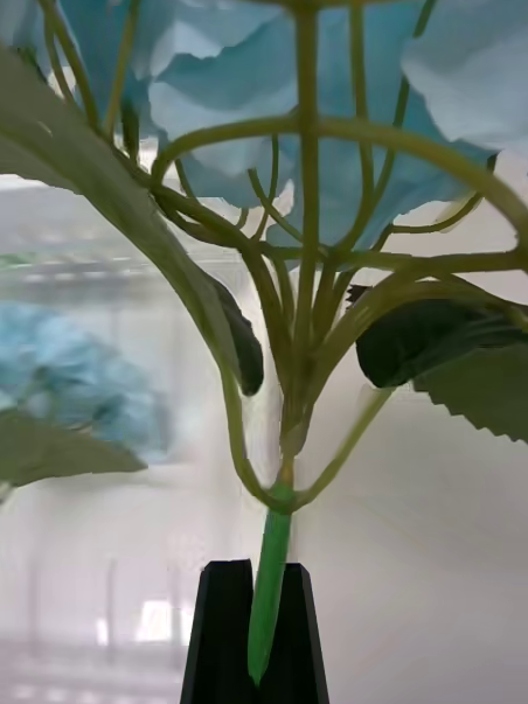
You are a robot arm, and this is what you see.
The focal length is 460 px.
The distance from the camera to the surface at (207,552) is 31.6 centimetres.
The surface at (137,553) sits 32.3 centimetres from the camera.
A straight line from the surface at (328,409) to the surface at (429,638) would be 16.1 centimetres long.
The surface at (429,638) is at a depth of 29.9 centimetres.
